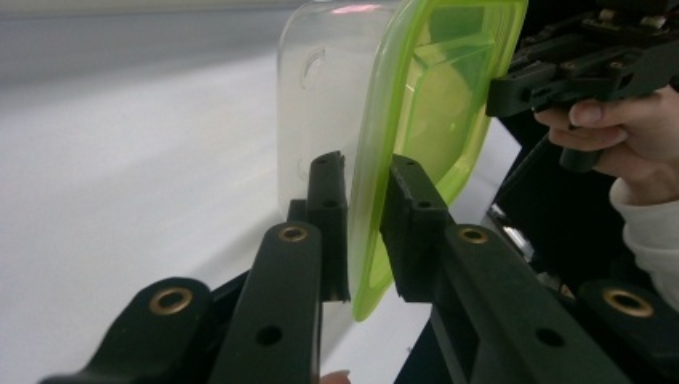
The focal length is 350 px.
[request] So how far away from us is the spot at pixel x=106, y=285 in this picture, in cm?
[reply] Around 15.5 cm.
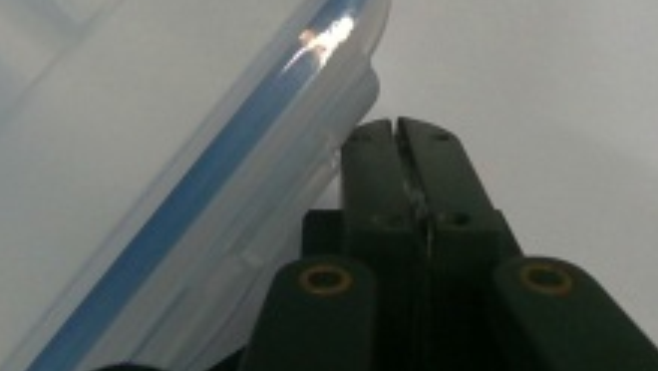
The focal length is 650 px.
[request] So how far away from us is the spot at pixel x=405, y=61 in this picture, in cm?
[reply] Around 15.0 cm.
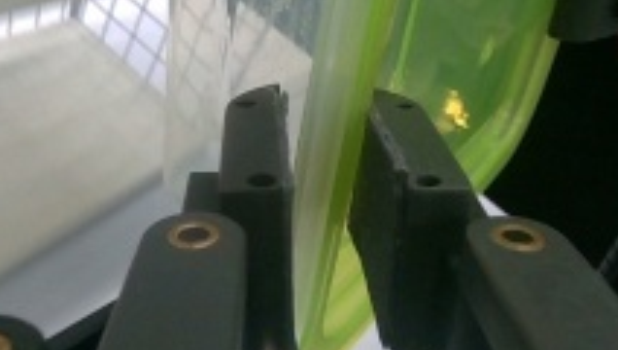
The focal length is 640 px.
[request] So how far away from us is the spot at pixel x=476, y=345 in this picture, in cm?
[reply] Around 8.0 cm.
